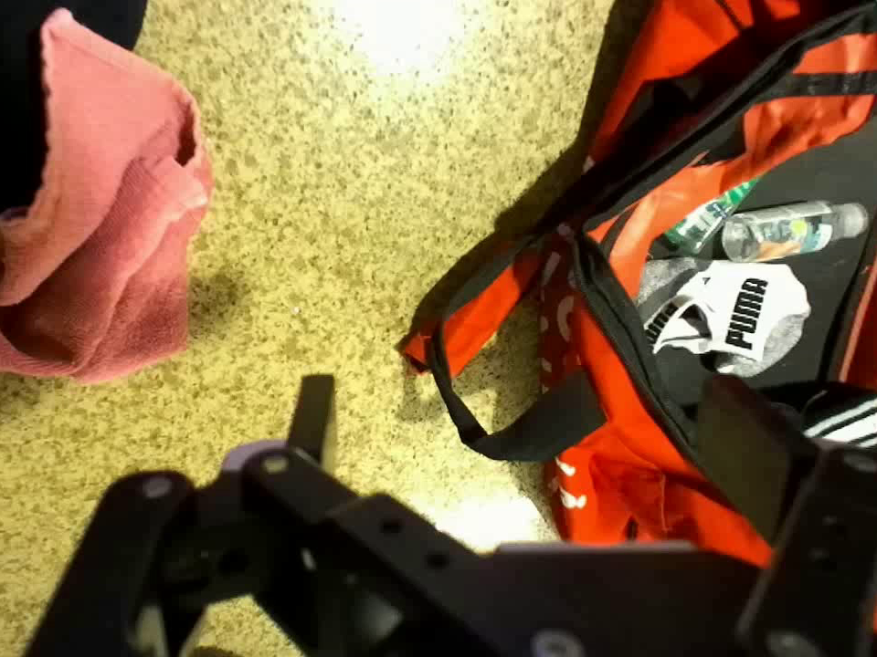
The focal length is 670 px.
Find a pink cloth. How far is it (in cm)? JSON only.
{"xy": [44, 295], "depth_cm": 33.3}
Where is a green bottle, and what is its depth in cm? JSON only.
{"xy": [689, 234], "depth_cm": 44.8}
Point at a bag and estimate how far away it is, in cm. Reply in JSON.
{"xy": [807, 94], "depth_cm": 37.6}
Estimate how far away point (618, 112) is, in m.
0.401
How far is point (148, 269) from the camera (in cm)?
35.7
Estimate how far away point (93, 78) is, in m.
0.296
